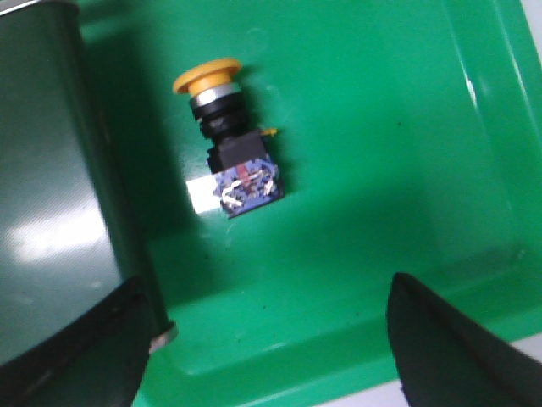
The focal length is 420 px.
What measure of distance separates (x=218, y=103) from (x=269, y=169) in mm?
43

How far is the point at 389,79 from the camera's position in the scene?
0.246 meters

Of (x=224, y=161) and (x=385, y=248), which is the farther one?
(x=385, y=248)

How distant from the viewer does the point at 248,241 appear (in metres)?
0.250

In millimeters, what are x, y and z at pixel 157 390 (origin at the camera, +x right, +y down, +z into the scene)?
(-62, 109, 234)

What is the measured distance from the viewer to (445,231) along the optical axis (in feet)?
0.811

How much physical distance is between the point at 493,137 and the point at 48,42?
0.773ft

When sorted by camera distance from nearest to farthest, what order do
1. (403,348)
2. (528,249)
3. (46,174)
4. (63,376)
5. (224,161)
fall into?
(63,376) → (403,348) → (46,174) → (224,161) → (528,249)

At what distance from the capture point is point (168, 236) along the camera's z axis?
25.0 cm

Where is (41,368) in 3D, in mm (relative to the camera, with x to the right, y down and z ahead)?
(-38, 29, 71)

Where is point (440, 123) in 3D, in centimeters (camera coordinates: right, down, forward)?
(10.1, -4.1, 24.6)

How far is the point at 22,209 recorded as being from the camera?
0.185m

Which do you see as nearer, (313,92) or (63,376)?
(63,376)

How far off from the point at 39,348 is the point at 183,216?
173 millimetres

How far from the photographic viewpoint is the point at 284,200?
0.250 meters

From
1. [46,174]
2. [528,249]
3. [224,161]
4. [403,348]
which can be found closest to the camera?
[403,348]

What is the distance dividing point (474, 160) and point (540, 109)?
4.3 cm

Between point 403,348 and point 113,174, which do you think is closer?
point 403,348

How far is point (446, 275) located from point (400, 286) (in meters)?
0.162

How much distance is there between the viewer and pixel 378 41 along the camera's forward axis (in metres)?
0.245

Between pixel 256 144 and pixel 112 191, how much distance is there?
0.075 m

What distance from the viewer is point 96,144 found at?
18.8 cm

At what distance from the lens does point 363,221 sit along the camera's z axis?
0.248m
